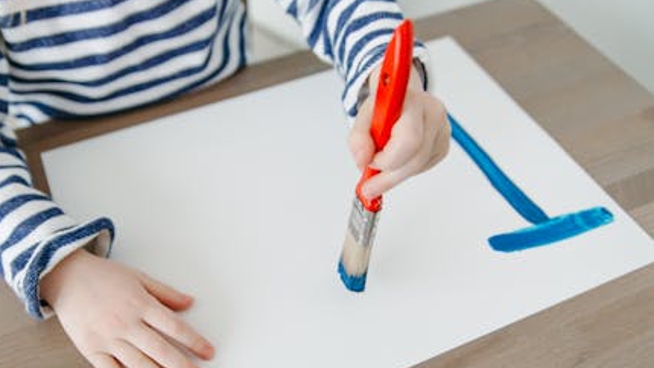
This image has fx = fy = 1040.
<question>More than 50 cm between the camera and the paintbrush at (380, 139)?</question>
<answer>yes</answer>
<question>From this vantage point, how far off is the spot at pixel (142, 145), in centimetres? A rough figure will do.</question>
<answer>I'd say 87 cm.</answer>
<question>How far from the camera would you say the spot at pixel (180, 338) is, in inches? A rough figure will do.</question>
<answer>About 29 in.</answer>
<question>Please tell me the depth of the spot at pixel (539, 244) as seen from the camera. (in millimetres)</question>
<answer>That's 787 mm.</answer>
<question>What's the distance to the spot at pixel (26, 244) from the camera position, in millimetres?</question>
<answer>Around 751 mm.</answer>
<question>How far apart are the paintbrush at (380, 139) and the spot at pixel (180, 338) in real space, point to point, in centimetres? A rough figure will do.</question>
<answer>Roughly 20 cm.</answer>
